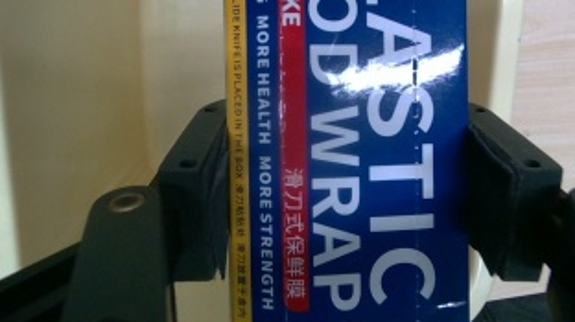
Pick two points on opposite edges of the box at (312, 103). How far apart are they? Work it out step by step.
Real size ≈ 5.0 cm
Endpoints: (229, 103), (467, 103)
Size in the image = 467 − 229 = 238 px
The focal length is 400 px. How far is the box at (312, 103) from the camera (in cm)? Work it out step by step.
Depth = focal length × real size / size in the image = 400 × 5.0 / 238 = 8.4 cm
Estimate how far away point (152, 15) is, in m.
0.25
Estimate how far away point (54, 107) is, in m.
0.14
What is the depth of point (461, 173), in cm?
8.6
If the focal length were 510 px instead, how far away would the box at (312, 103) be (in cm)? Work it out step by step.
Depth = focal length × real size / size in the image = 510 × 5.0 / 238 = 10.7 cm
